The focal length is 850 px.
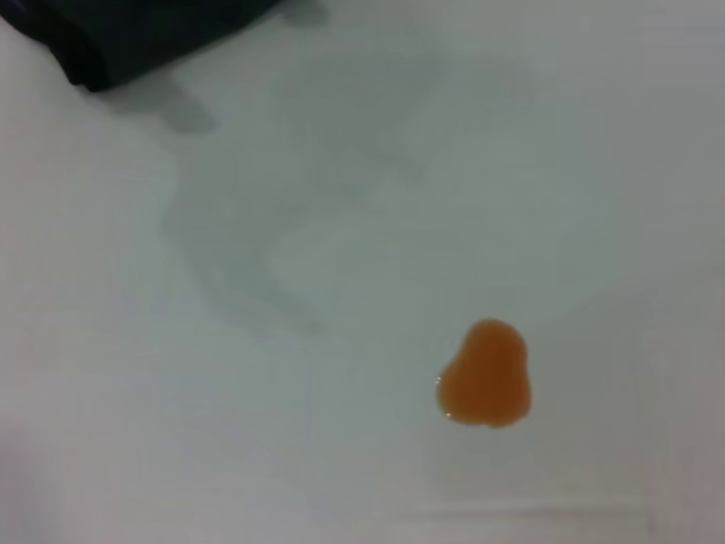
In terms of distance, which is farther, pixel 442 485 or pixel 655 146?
pixel 655 146

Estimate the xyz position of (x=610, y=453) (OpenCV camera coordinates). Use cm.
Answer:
(8.0, 5.9, 27.4)

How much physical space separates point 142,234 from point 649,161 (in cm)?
19.0

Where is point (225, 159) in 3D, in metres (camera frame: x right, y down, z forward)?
(-0.051, -0.042, 0.318)

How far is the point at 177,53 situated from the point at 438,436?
17.8cm

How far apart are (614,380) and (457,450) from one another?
5.9 cm

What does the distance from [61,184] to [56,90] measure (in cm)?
4.2

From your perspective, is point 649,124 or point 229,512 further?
point 649,124

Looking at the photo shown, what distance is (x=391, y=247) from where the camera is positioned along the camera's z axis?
0.304 meters

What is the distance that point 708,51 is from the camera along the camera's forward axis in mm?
344

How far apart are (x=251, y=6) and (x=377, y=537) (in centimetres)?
20.8

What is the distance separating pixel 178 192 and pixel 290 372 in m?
0.081

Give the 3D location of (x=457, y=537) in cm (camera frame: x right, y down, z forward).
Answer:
(2.9, 8.2, 26.3)

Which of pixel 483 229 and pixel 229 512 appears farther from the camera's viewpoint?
pixel 483 229

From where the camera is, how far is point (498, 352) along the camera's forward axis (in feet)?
0.944

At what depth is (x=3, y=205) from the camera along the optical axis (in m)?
0.309

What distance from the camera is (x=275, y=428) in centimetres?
27.7

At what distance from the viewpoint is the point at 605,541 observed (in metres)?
0.262

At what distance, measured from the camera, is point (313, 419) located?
27.8 centimetres

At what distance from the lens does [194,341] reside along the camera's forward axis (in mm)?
289

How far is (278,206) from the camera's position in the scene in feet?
1.018
